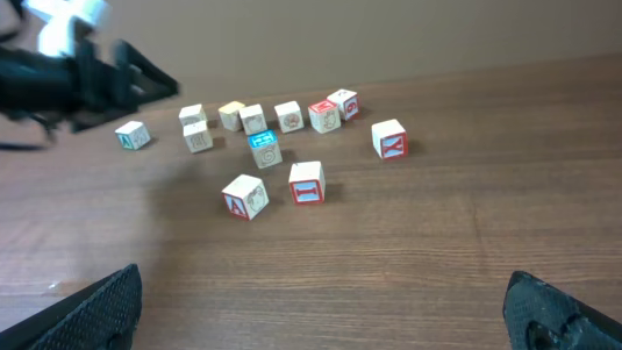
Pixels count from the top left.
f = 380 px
How wide is the cat cube at column 390, row 134, for grasping purposes? -> 36 mm.
Which is nearer in depth, the cat cube at column 390, row 134 or the pale cube at column 134, row 136? -> The cat cube.
In three-dimensional space, how far apart are the pale cube at column 134, row 136 and the cat cube at column 390, row 134? -> 366 mm.
